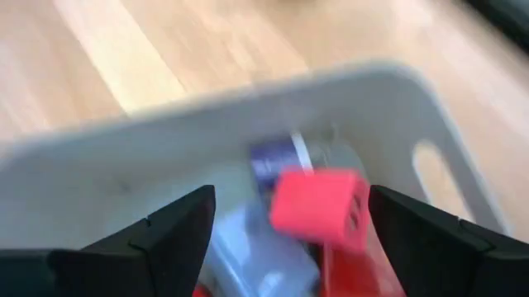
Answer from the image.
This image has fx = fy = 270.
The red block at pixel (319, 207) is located 2 cm from the end effector's fingertips.
